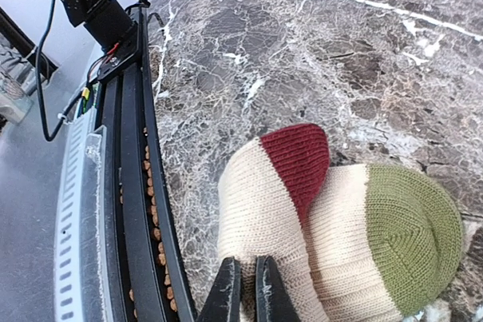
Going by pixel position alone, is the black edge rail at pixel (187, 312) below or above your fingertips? below
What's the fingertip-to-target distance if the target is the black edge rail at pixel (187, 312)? 2.2 inches
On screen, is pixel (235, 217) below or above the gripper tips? above
